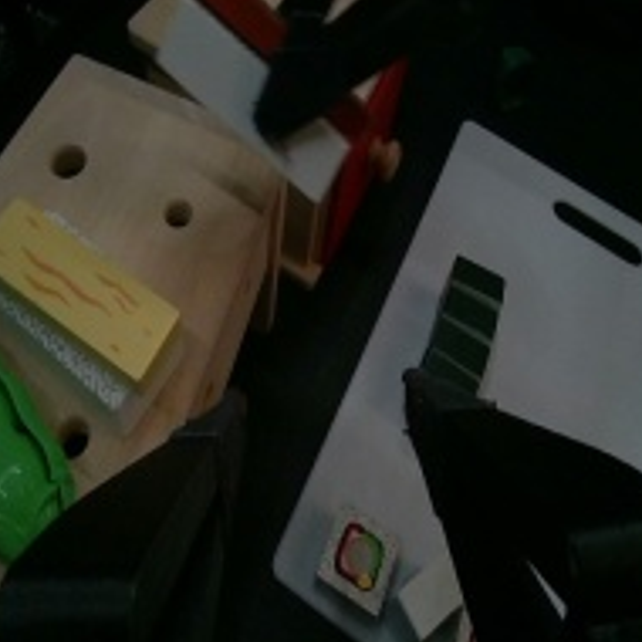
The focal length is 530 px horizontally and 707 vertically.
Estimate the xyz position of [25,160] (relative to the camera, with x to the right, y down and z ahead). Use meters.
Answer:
(-0.137, -0.056, 0.242)

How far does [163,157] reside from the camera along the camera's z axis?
25.3cm

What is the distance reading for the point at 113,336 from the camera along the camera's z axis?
0.185m

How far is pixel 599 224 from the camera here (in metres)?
0.408

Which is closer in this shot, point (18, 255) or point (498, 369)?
point (18, 255)

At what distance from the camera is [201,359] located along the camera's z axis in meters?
0.215

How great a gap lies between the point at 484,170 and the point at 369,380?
17.3 cm

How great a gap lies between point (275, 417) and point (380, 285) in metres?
0.102

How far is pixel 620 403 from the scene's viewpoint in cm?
34.6

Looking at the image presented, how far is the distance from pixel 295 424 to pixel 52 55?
281 mm

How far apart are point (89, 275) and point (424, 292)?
22.9 cm

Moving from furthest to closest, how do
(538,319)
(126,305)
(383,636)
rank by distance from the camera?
(538,319) → (383,636) → (126,305)

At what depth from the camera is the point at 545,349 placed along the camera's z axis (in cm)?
35.6

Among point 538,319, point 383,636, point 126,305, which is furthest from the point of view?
point 538,319

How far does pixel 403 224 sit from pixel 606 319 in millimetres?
151

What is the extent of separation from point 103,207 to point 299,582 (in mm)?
172

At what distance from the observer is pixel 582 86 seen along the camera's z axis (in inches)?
18.62

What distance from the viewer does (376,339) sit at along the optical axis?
0.344 metres

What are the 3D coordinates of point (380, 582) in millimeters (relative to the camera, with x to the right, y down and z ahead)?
(30, 100, 268)

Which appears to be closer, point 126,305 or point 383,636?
point 126,305

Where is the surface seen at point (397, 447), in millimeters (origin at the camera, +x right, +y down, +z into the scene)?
(45, 56, 314)

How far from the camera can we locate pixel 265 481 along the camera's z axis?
301 millimetres

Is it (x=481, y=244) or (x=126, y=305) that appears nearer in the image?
(x=126, y=305)
